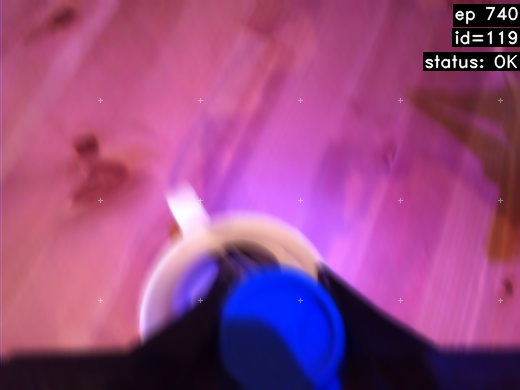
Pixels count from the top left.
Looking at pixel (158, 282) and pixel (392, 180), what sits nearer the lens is pixel (158, 282).
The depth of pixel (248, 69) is 10.7 inches.
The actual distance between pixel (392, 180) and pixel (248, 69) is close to 5.2 inches.
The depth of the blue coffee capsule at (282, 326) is 3.4 inches.
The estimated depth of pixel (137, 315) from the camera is 8.7 inches.
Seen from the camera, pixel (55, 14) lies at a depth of 10.8 inches.
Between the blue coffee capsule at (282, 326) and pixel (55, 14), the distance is 11.7 inches.
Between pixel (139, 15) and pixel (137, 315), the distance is 8.5 inches.
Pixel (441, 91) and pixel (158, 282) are 9.7 inches apart.
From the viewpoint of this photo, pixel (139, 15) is 10.9 inches away.
